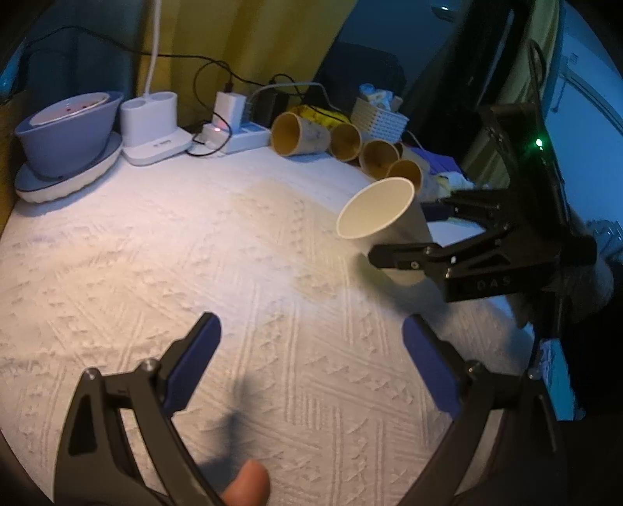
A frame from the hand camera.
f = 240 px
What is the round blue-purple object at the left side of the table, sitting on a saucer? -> A pot or bowl
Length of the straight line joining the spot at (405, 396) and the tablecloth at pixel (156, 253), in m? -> About 0.228 metres.
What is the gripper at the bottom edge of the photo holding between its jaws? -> It isn't holding anything; its jaws are open and empty.
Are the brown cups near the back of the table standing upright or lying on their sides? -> Lying on their sides
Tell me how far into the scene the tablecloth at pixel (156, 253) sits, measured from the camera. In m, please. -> About 0.165 metres.
